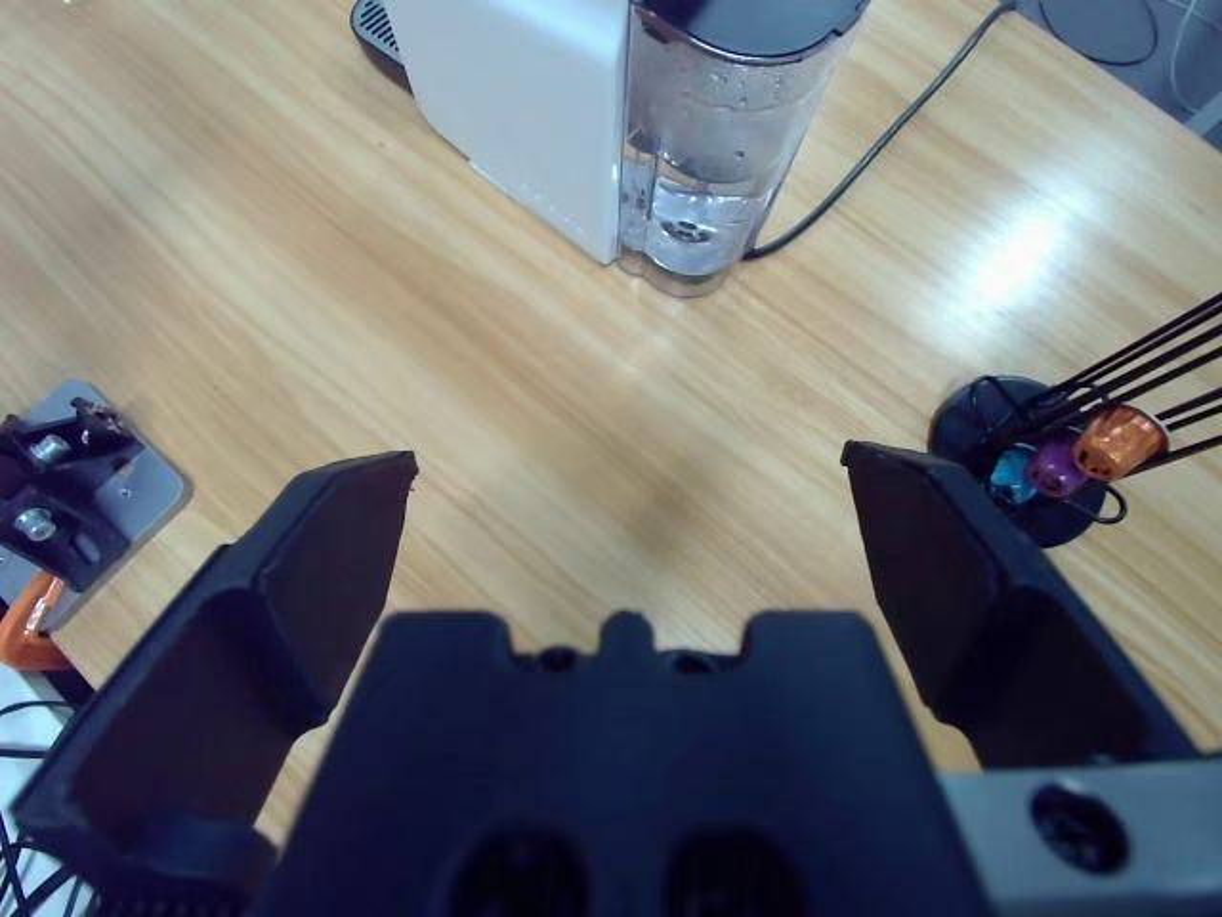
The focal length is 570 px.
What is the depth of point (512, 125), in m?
0.321
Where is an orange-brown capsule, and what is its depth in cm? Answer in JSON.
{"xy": [1121, 438], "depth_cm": 25.1}
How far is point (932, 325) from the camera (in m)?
0.380
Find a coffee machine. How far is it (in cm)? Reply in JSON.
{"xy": [642, 123], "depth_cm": 26.0}
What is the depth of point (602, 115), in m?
0.266
